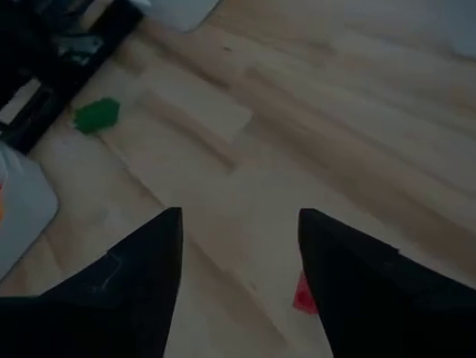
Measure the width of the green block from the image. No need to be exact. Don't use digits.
Four centimetres.
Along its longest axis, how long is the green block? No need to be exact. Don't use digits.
Seven centimetres.
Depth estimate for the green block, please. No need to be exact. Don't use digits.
Forty-eight centimetres.
